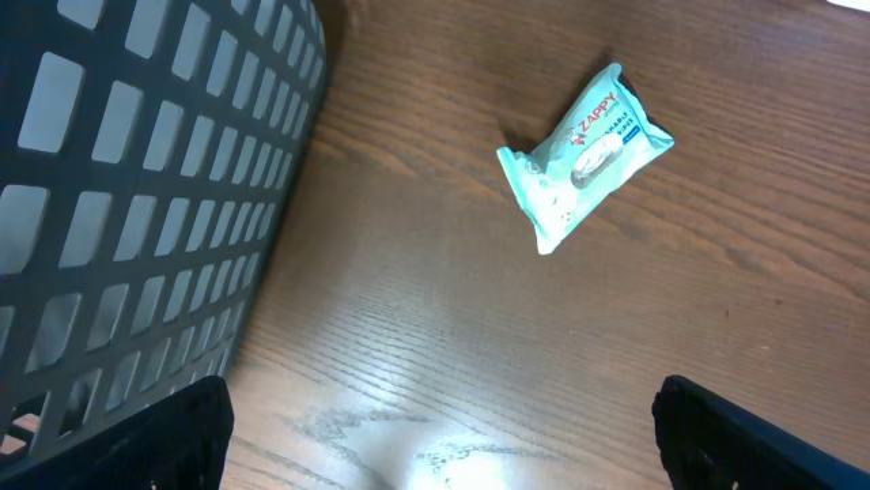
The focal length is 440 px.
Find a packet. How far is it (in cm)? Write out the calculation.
Pixel: (608, 140)
Edges: (519, 205), (644, 110)
Size in the image = sqrt((644 - 519)^2 + (205 - 110)^2) = 157 px
True size: about 10.5 cm
Depth = focal length * true size / size in the image = 440 * 10.5 / 157 = 29.4 cm
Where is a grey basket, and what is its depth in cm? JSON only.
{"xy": [161, 90], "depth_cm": 15.8}
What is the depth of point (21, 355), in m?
0.14
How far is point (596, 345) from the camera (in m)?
0.34
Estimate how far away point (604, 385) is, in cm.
34.1
